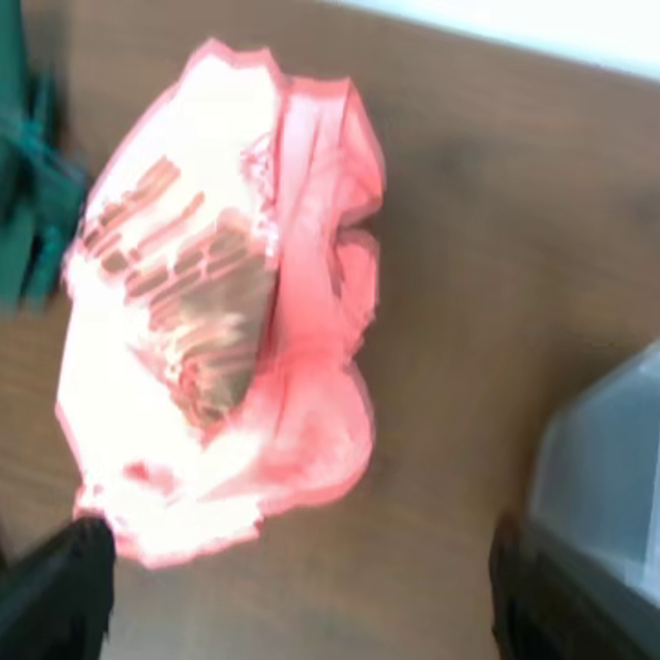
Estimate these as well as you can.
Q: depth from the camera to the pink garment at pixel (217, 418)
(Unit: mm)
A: About 230 mm.
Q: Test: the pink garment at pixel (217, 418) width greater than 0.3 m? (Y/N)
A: N
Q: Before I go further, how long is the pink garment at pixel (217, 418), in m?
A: Roughly 0.237 m at its longest.
